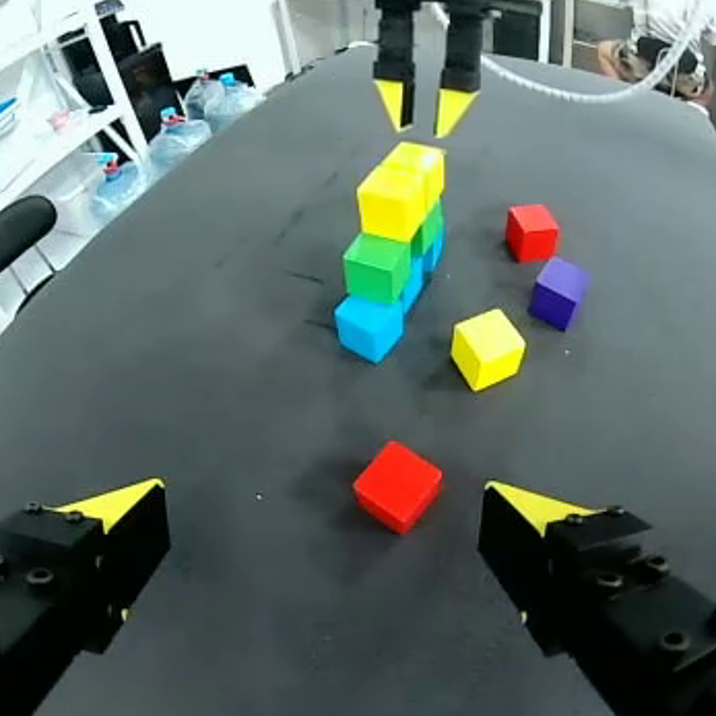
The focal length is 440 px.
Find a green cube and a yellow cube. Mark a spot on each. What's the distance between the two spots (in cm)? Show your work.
Green cube: pixel (376, 263), depth ≈ 23.7 cm
Yellow cube: pixel (487, 341), depth ≈ 22.7 cm
Gap in the image plane ≈ 7.5 cm
Depth gap = 23.7 − 22.7 = 1.0 cm
Total distance = √(gap in the image plane² + depth gap²) = √(7.5² + 1.0²) = 7.6 cm
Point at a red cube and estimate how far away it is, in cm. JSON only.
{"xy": [399, 483], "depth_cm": 18.7}
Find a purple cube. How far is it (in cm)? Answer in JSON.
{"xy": [560, 287], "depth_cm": 24.1}
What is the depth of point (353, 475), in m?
0.223
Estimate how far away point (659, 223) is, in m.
0.305
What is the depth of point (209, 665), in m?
0.164
